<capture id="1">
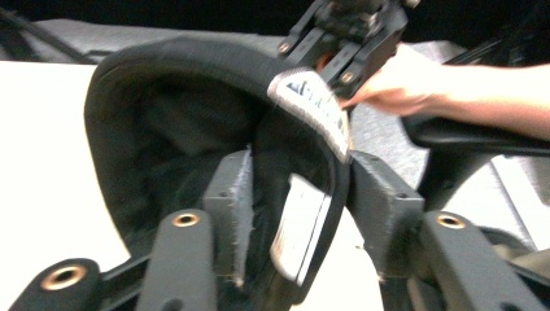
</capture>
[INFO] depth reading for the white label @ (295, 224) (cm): 10.5
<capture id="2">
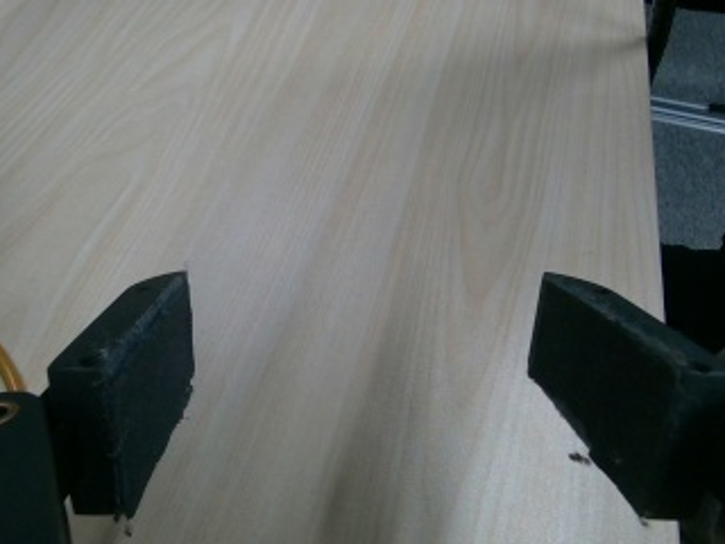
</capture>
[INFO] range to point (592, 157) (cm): 24.0
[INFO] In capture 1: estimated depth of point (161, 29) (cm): 142.0
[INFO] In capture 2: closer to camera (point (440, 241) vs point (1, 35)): point (440, 241)
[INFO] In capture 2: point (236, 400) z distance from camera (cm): 16.5
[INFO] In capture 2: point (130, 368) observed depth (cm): 7.0
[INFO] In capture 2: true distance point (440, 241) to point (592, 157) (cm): 9.2
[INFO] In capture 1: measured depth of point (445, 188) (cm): 45.5
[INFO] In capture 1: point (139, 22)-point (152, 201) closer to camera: point (152, 201)
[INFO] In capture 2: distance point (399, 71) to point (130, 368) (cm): 23.9
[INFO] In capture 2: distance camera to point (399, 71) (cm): 26.8
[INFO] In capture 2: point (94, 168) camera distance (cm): 21.7
